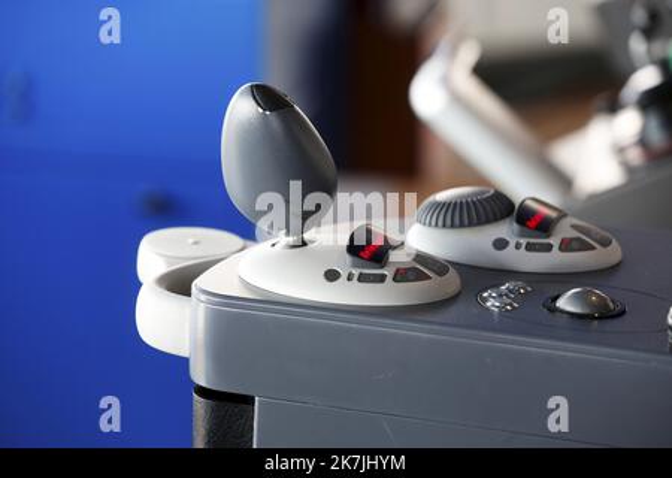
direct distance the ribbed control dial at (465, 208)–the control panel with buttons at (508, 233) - 35 millimetres.
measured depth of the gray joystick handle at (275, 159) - 1043 millimetres.
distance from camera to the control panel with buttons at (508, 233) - 1131 millimetres.
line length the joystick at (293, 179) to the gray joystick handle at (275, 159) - 17 millimetres.
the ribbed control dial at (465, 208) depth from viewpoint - 1146 millimetres.
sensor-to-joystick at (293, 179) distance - 1050 millimetres.
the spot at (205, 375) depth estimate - 1051 millimetres.
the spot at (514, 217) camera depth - 1138 millimetres.
